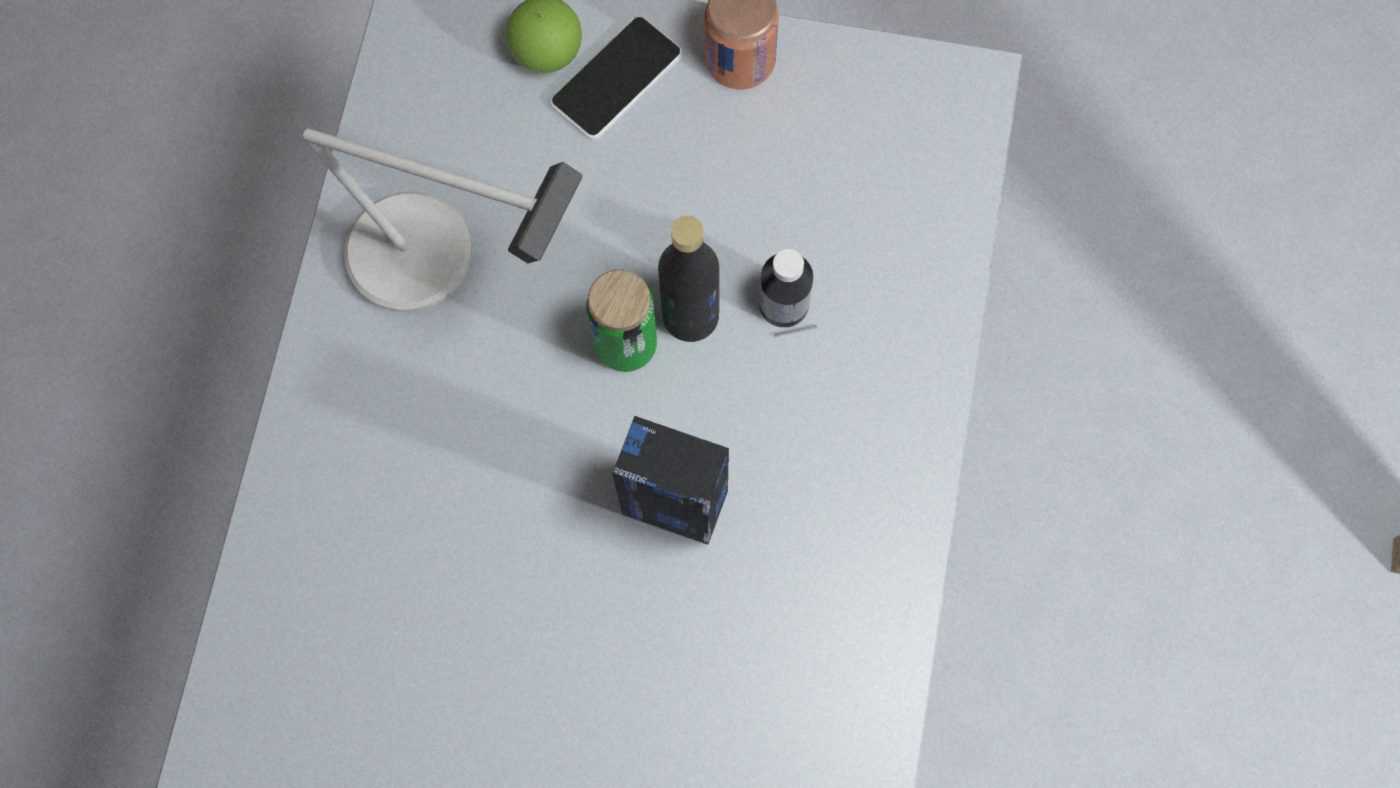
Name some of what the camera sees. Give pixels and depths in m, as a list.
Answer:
- box (671, 479): 1.518 m
- bottle (689, 282): 1.589 m

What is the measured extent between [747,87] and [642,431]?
478 millimetres

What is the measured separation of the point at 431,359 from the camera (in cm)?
173.5

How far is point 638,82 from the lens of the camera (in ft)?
5.964

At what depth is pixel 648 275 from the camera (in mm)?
1760

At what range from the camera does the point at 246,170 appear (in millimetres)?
2684

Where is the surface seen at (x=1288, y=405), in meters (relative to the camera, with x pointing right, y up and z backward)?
(0.907, -0.018, -2.550)

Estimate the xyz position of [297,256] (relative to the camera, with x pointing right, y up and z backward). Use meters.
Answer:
(-0.642, 0.219, -2.639)

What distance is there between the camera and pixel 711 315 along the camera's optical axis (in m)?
1.686

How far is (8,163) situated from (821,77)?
1.528 m

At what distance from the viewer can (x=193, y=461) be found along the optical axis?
2.541 meters

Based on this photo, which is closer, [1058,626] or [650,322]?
[650,322]

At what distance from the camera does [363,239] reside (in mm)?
1756

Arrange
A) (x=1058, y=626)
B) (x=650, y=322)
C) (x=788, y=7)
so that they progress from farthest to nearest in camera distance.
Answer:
(x=788, y=7) > (x=1058, y=626) > (x=650, y=322)

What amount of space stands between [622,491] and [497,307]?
0.289 meters

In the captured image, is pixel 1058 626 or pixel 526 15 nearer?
pixel 526 15

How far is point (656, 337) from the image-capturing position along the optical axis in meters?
1.712

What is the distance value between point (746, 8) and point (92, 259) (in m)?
1.383
